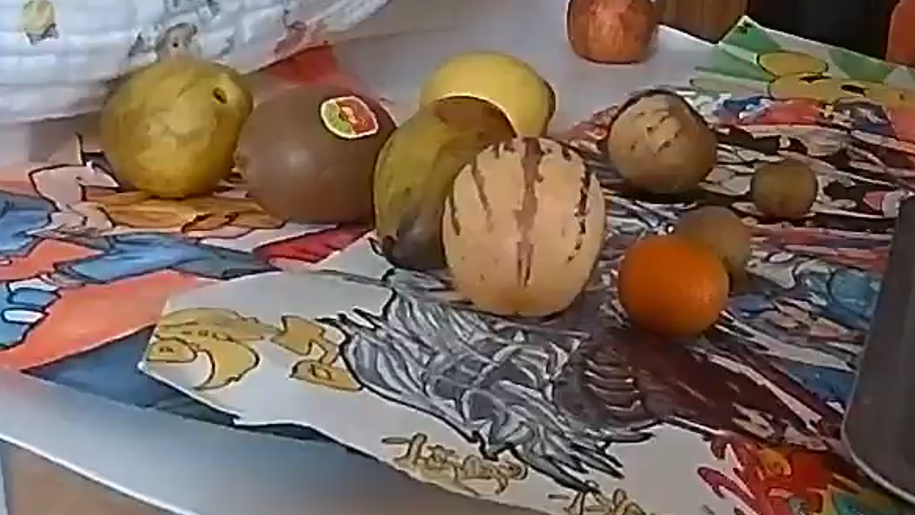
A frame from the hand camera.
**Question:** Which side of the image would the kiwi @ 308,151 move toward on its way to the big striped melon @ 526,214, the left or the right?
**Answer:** right

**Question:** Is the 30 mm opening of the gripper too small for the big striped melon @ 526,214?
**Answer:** yes

